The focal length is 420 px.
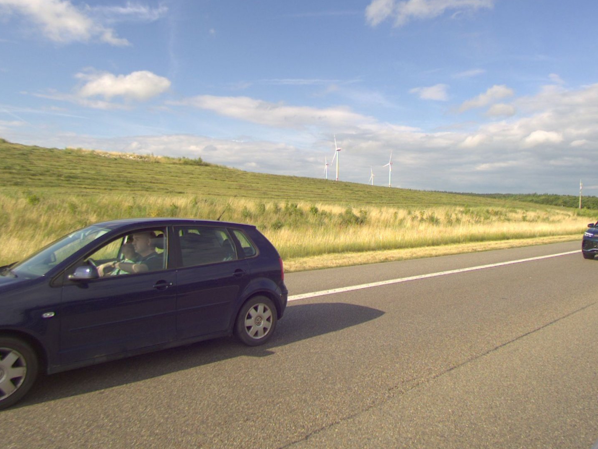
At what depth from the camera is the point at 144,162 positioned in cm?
7156

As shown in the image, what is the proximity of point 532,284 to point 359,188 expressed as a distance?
68566mm

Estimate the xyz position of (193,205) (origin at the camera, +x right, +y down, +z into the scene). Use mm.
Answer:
(-7880, -1367, 31002)

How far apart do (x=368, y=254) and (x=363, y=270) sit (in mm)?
4710

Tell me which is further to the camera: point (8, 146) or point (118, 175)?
point (8, 146)

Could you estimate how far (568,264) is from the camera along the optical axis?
1273cm

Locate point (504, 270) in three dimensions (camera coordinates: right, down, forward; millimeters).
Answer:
(5561, 1192, 11324)

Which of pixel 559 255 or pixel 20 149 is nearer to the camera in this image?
pixel 559 255

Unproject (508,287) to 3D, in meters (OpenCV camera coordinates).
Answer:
(4.30, 1.24, 8.62)

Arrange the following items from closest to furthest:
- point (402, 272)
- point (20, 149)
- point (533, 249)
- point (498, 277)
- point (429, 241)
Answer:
point (498, 277), point (402, 272), point (533, 249), point (429, 241), point (20, 149)

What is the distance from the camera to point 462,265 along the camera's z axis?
494 inches

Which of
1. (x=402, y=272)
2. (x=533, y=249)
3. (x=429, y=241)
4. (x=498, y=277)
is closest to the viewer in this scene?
(x=498, y=277)

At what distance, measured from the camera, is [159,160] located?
7530 centimetres

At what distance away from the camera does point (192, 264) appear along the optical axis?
14.3 ft

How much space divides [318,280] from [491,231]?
786 inches

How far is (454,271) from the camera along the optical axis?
1112 cm

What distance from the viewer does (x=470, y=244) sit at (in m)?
21.4

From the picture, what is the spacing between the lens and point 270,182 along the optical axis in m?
64.3

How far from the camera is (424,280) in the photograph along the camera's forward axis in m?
9.39

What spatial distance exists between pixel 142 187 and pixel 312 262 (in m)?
33.3

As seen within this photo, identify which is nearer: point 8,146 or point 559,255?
point 559,255

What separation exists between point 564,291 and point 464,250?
9669mm

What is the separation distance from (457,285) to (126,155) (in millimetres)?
74331
